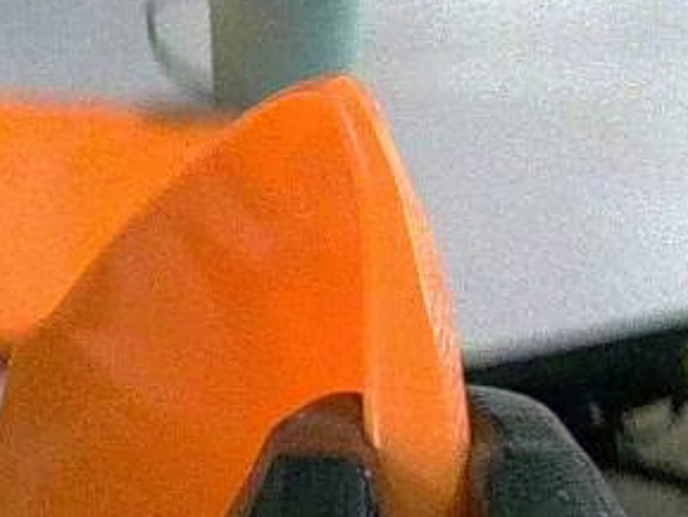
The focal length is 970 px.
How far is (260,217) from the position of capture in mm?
147

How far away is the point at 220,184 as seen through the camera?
0.504ft

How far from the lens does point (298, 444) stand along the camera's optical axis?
7.4cm

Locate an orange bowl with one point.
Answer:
(201, 470)

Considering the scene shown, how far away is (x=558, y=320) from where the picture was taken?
1.169 feet

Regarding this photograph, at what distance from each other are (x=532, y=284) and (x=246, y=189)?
249mm

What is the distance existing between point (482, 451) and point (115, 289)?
125mm

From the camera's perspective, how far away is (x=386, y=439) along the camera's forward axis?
0.245 feet

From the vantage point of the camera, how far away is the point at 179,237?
166 millimetres

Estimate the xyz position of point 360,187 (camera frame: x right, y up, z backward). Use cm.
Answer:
(0.2, 0.8, -10.8)

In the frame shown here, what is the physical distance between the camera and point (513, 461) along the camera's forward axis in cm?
7.1

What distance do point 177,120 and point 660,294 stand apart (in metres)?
0.26

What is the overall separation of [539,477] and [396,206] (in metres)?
0.04

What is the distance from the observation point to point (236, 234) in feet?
0.51

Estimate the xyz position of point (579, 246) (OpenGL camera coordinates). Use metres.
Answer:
(0.098, 0.004, -0.408)
